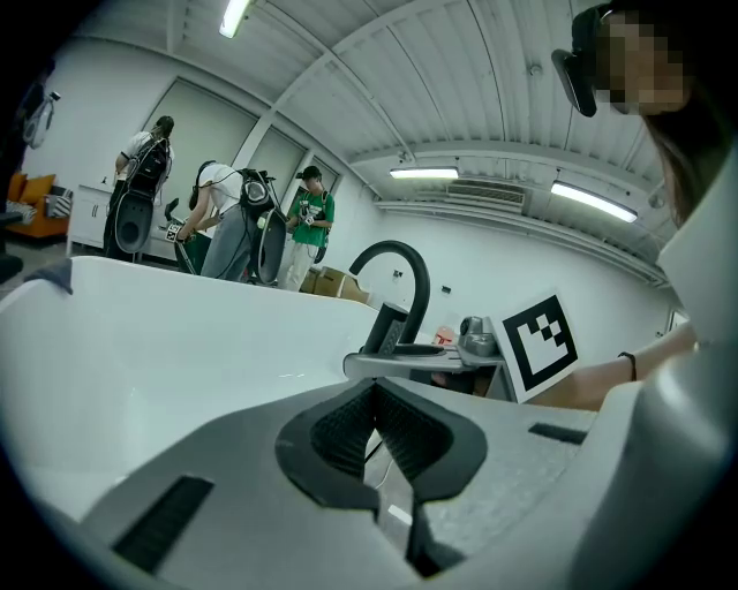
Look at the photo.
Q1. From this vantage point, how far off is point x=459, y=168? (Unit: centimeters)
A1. approx. 233.6 cm

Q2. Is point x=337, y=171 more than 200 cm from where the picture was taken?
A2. yes

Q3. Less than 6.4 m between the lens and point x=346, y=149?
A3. yes

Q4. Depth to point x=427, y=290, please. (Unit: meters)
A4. approx. 0.260 m

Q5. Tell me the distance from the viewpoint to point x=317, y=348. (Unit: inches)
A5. approx. 43.5 in

